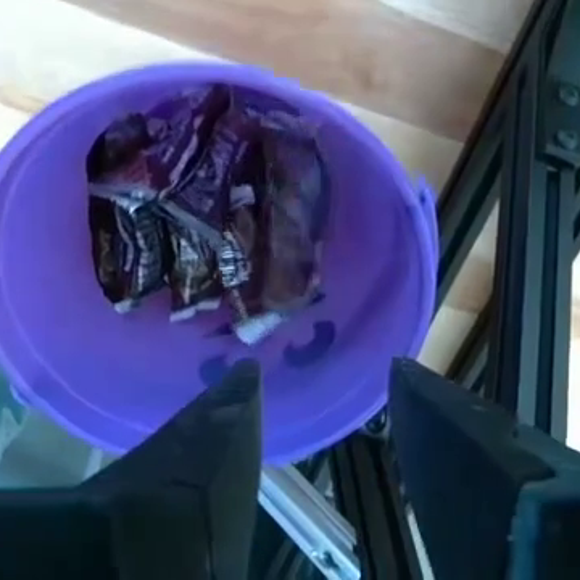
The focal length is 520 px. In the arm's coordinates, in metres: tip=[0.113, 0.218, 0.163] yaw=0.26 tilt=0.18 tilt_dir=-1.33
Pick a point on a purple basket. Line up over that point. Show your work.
Purple basket: at (34, 210)
Where the gripper would land: (307, 146)
Offset right in the picture ≈ -0.095 m
Offset up in the picture ≈ 0.005 m (as if seen from straight overhead; perspective puts the point's pixel below the landing spot)
Picture right, in the arm's axes = (cos(yaw), sin(yaw)) = (cos(0.26), sin(0.26)) = (0.966, 0.257)
Picture up, in the arm's axes = (-sin(yaw), cos(yaw)) = (-0.257, 0.966)
Move = offset right × picture right + offset up × picture up = -0.095 × (0.966, 0.257) + 0.005 × (-0.257, 0.966) = (-0.093, -0.020) m
Goal = tip + move = (0.113, 0.218) + (-0.093, -0.020) = (0.020, 0.198) m
Length of the move = √((-0.093)² + (-0.020)²) = 0.095 m
Lined up before the move (within 0.02 m)? 0.095 ≥ 0.02, so no
